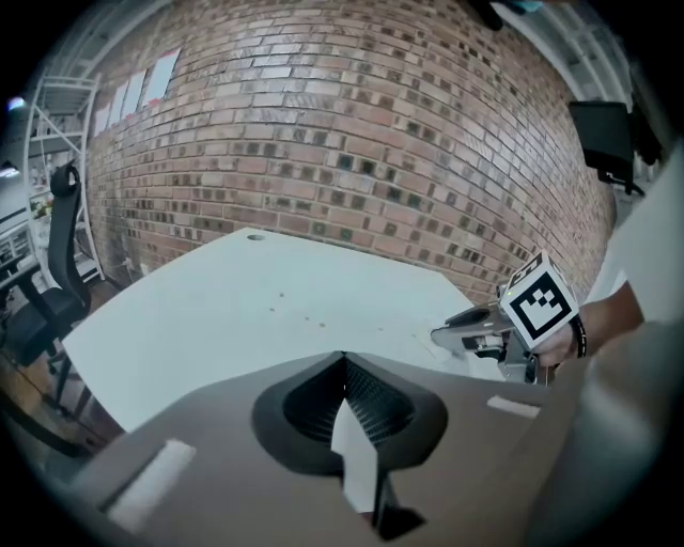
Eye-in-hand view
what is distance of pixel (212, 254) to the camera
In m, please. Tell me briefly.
Looking through the camera, pixel (212, 254) is about 0.320 m away.

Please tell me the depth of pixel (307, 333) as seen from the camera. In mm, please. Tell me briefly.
Along the camera's viewing axis, pixel (307, 333) is 207 mm out.

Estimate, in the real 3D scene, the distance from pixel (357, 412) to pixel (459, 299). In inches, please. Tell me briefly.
The vector from pixel (357, 412) to pixel (459, 299) has a length of 19.1 in.

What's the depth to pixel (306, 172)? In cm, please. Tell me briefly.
Seen from the camera, pixel (306, 172) lies at a depth of 47.9 cm.

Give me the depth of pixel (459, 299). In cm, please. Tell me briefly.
Relative to the camera, pixel (459, 299) sits at a depth of 42.3 cm.

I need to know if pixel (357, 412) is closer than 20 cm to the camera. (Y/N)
Y.

